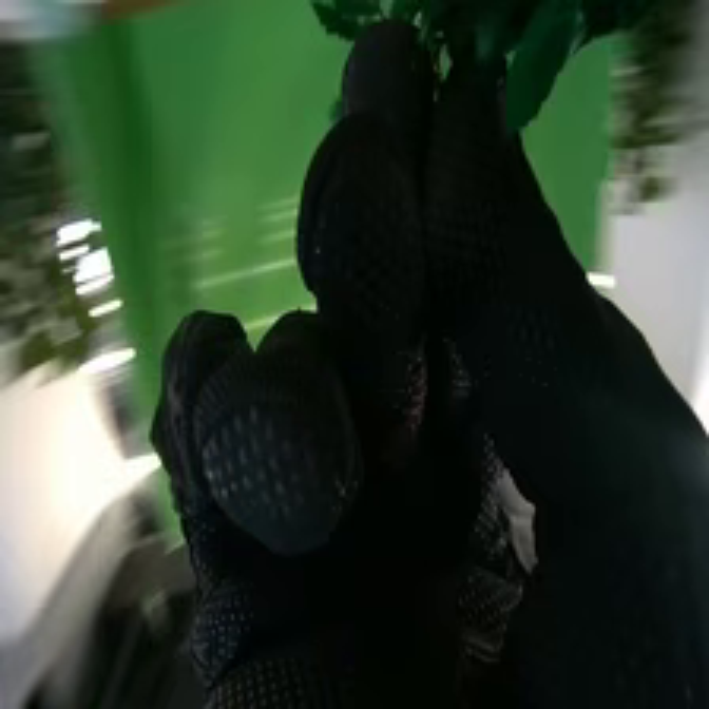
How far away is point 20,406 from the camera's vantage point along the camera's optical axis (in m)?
2.34

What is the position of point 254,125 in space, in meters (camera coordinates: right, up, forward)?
(-0.339, 0.420, 1.172)

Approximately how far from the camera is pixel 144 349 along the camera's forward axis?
127.9cm

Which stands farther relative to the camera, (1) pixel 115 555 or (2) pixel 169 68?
(1) pixel 115 555

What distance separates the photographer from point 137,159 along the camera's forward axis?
1203mm

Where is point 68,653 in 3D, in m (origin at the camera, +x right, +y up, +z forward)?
(-2.090, -1.225, 2.557)

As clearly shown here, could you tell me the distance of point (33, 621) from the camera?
2.34 metres

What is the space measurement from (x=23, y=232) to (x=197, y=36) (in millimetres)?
1968

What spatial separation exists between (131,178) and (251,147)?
41.3 cm

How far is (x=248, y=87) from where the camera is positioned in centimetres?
114.7

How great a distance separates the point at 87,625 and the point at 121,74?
2.68m

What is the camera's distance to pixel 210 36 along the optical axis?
44.05 inches

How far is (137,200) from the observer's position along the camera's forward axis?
1218mm

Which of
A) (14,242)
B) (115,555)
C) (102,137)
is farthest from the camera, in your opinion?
(115,555)

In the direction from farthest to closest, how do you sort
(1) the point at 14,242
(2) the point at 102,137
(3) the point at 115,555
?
(3) the point at 115,555
(1) the point at 14,242
(2) the point at 102,137

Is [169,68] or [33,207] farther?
[33,207]

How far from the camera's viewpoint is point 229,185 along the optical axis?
1.21 metres

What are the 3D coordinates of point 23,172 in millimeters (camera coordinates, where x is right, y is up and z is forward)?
(-2064, 623, 2193)

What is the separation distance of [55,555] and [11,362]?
817 millimetres

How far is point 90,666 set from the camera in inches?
107.38

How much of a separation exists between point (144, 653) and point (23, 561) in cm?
83.1

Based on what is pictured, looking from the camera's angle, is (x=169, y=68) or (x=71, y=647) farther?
(x=71, y=647)

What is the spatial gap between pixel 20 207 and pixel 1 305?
0.37 meters
